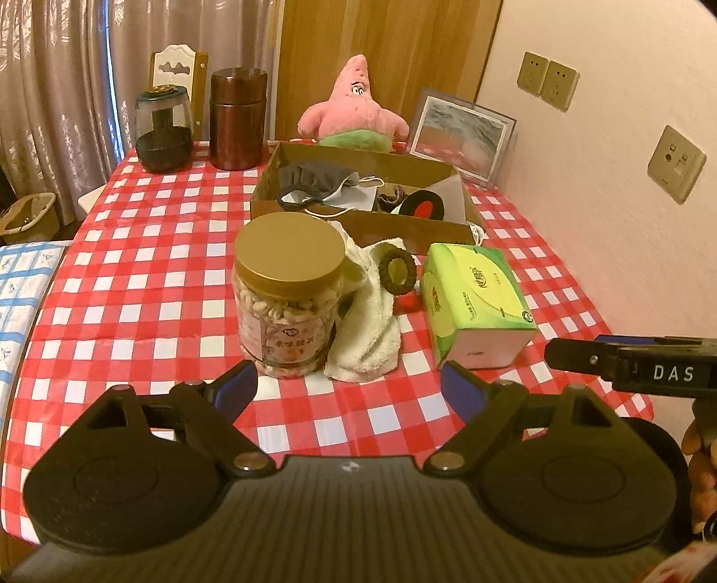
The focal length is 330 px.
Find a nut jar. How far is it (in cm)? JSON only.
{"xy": [287, 256], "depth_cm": 25.9}
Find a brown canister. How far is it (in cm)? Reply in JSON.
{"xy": [237, 96], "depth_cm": 50.8}
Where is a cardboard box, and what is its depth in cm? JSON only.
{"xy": [481, 322], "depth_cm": 30.1}
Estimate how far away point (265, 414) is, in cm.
29.6
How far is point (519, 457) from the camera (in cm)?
5.5
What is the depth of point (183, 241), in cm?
44.5
